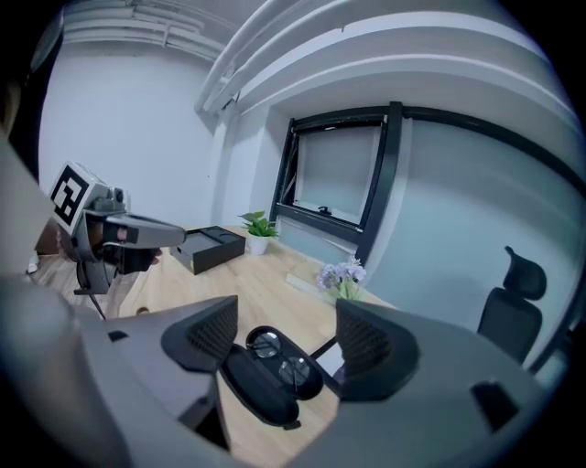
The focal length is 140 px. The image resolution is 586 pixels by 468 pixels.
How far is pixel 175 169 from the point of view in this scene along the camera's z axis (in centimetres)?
136.3

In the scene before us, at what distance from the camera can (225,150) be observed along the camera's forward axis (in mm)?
1405

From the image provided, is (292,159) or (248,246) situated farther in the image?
(292,159)

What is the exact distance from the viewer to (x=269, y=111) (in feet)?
3.136

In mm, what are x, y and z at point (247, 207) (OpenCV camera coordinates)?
(-365, -223, 1201)

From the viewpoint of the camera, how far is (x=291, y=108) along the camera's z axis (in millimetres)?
938

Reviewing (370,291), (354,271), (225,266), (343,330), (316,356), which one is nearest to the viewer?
(343,330)

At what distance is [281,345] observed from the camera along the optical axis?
0.748 feet

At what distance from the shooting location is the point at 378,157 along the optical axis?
693mm

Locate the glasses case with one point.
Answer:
[266, 388]

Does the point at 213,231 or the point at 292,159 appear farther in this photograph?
the point at 292,159

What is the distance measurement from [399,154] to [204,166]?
2.092m

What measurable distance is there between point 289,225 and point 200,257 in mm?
970

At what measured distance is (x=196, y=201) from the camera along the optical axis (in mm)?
1683

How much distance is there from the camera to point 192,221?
1.732m

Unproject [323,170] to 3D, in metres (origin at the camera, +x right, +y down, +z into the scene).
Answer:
(0.309, -0.547, 1.129)

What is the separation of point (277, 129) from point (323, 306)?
136.6cm
